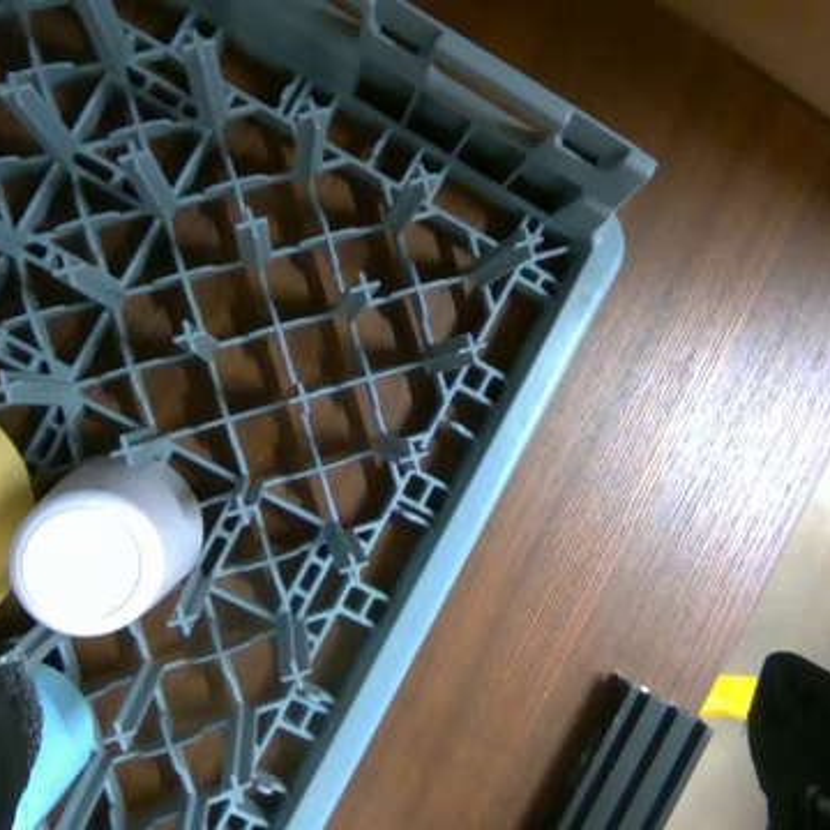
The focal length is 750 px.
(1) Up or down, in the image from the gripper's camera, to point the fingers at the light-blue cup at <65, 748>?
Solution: down
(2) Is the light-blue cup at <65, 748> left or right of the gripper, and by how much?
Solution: 14.7 centimeters to the left
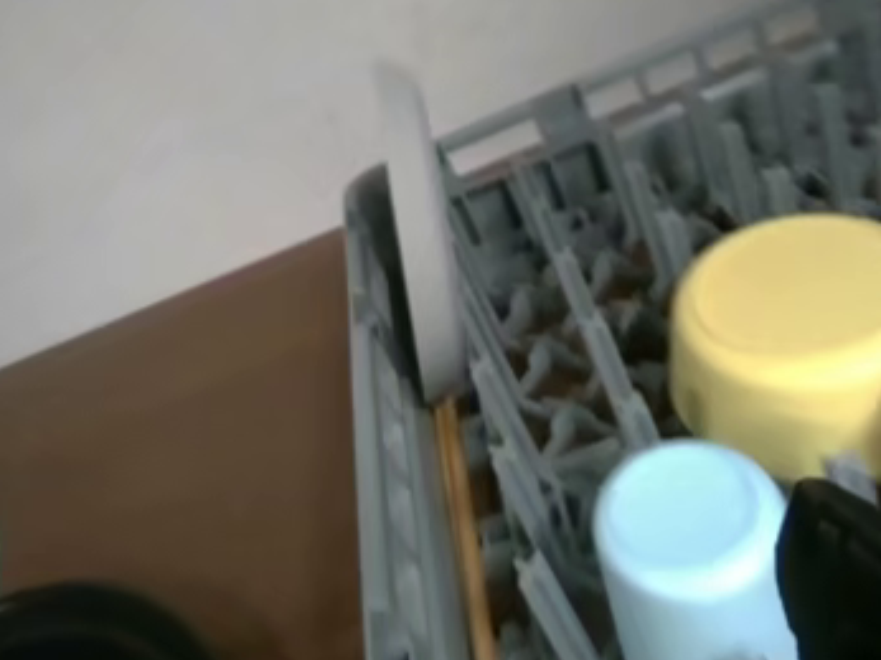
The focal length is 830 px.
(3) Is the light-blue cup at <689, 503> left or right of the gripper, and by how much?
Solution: 9.3 centimeters to the right
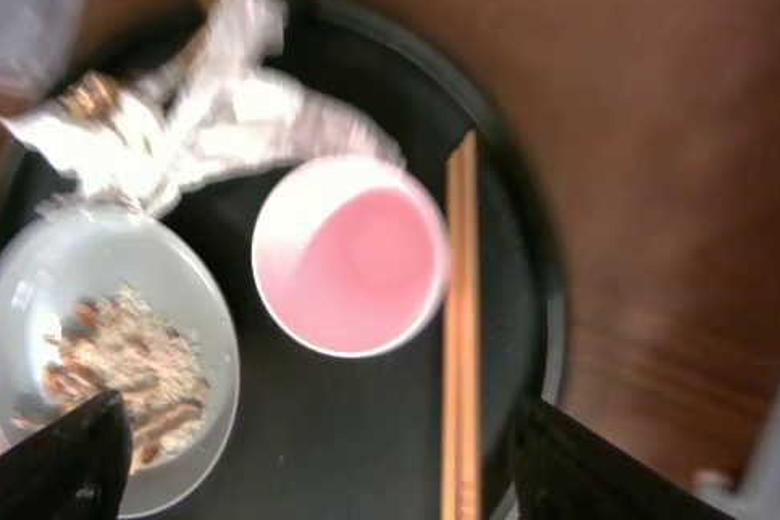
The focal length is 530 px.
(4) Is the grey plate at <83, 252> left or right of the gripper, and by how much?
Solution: 15.1 centimeters to the left
